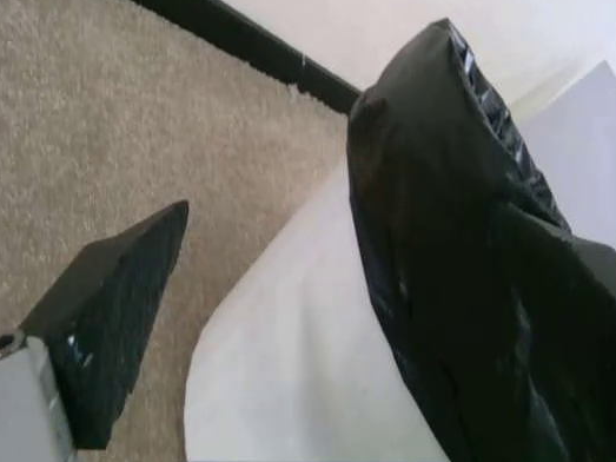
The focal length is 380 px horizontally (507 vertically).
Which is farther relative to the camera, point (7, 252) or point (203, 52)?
point (203, 52)

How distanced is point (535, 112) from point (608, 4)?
26.7cm

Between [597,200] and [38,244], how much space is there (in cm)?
107.8

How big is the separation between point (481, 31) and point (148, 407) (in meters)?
0.741

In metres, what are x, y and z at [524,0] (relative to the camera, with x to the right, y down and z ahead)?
(0.407, -0.323, 0.692)

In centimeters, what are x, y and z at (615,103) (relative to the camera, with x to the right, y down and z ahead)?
(72.8, -22.7, 87.6)

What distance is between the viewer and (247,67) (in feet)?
1.952

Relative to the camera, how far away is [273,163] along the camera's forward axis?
21.84 inches

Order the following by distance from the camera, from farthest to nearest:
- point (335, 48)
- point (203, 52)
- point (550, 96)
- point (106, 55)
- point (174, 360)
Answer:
point (550, 96) → point (335, 48) → point (203, 52) → point (106, 55) → point (174, 360)

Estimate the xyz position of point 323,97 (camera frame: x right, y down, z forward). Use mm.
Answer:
(31, -190, 716)

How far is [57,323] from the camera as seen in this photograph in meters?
0.074

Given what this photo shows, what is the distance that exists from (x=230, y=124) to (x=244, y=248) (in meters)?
0.144

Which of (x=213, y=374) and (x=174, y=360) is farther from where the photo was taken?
(x=174, y=360)

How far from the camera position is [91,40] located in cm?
40.4

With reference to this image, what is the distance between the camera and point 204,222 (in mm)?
424

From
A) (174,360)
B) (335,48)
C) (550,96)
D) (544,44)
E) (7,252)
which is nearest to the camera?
(7,252)

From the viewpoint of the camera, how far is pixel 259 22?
22.14 inches

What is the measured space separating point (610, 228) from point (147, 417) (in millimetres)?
1006

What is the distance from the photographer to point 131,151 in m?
0.390

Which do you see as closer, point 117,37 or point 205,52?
point 117,37

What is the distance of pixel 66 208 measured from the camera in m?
0.324

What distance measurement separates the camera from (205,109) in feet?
1.622

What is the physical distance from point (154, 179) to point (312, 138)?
32.5 centimetres
